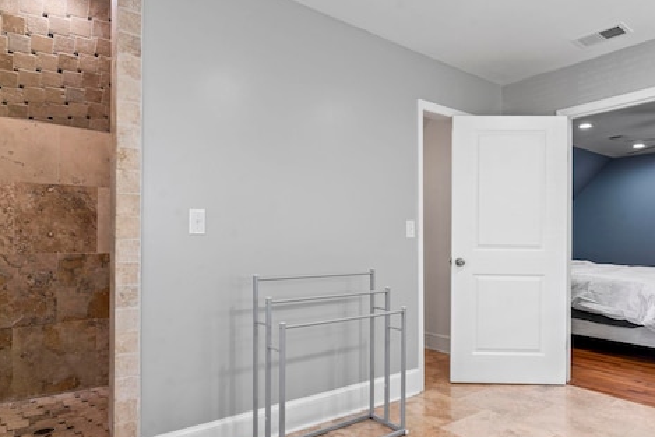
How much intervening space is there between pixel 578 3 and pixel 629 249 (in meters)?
5.57

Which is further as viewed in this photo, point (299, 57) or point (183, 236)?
point (299, 57)

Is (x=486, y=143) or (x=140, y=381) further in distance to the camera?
(x=486, y=143)

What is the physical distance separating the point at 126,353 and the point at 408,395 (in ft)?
6.00

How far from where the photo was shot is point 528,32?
2.93 m

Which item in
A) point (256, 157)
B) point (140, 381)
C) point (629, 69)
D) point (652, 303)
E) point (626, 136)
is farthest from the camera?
point (626, 136)

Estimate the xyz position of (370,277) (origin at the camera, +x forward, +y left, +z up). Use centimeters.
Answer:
(279, -26, -36)

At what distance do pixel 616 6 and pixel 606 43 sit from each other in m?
0.50

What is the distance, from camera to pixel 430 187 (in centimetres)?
432

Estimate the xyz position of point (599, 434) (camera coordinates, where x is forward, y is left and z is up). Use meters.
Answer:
(2.42, -1.47, -1.17)

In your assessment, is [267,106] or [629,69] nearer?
[267,106]

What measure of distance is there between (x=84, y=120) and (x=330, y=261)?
1724 millimetres

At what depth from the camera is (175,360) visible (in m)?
2.16

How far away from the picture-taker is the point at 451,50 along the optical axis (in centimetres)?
322

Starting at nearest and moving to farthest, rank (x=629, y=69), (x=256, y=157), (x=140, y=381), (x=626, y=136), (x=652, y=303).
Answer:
1. (x=140, y=381)
2. (x=256, y=157)
3. (x=629, y=69)
4. (x=652, y=303)
5. (x=626, y=136)

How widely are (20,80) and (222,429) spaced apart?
2090 millimetres

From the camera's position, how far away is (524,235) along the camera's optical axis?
333 centimetres

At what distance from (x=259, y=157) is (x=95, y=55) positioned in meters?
1.04

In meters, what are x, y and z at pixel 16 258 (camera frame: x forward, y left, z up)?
(2.71, 1.78, -0.23)

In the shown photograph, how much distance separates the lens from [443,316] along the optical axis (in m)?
4.17

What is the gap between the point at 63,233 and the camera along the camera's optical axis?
2.87 meters

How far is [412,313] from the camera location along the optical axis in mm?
3126

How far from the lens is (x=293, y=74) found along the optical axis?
2.61m
